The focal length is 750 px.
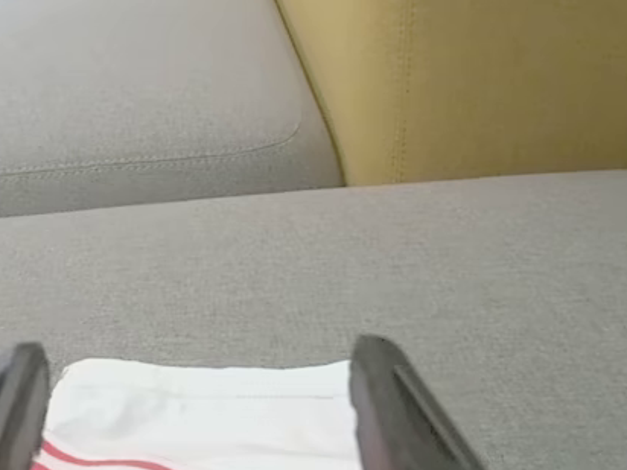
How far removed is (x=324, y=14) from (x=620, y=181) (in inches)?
13.78

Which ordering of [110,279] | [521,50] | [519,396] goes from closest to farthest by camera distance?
[519,396], [110,279], [521,50]

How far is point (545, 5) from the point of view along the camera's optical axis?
55.9cm

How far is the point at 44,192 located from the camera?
2.058 feet

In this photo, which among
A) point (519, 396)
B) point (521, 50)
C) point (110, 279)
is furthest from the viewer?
point (521, 50)

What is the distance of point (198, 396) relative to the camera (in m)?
0.297

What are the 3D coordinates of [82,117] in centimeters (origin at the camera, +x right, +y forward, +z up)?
(-21.0, 67.0, 10.7)

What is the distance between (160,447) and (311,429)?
0.188 feet

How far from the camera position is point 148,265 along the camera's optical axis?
1.301 ft

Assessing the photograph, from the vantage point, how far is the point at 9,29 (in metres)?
0.901

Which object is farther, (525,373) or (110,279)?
(110,279)

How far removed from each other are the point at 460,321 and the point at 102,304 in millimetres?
168

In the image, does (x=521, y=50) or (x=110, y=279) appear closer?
(x=110, y=279)

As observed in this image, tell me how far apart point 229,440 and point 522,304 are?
0.160 m

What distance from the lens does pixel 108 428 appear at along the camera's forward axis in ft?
0.909

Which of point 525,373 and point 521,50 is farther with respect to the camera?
point 521,50

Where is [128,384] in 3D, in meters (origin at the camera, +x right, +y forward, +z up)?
(-0.076, 0.298, -0.061)

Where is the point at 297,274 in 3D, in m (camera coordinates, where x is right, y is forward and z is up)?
(-0.009, 0.386, -0.020)

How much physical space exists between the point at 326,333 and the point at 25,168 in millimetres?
399

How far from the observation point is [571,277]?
38.7 cm

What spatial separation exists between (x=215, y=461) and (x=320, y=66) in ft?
1.964

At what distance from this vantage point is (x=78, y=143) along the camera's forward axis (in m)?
0.646

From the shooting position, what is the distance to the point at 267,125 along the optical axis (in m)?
0.692
